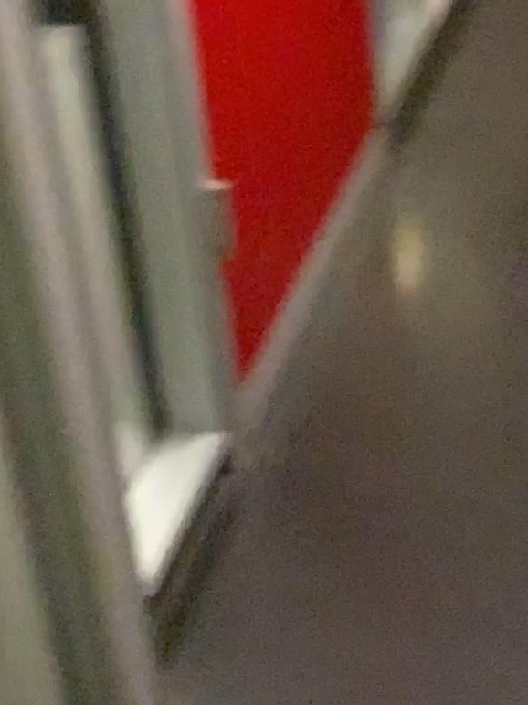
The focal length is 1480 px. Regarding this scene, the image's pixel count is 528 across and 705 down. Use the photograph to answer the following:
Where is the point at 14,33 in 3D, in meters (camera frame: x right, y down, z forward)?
(-0.21, -0.26, 1.20)

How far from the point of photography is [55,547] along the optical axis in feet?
5.26

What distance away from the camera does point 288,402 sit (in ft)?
7.96

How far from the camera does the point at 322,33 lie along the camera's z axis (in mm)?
2369

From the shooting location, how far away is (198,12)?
74.5 inches

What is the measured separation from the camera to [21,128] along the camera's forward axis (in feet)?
4.11

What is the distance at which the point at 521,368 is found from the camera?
246cm

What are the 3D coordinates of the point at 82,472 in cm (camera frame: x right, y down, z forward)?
(-18, 12, 148)

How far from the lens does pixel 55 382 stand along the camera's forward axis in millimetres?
1426

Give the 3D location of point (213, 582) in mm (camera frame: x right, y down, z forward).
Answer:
(-72, 320, 2120)

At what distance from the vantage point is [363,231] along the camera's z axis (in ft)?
9.38

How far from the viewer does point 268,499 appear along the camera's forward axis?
2.26 metres
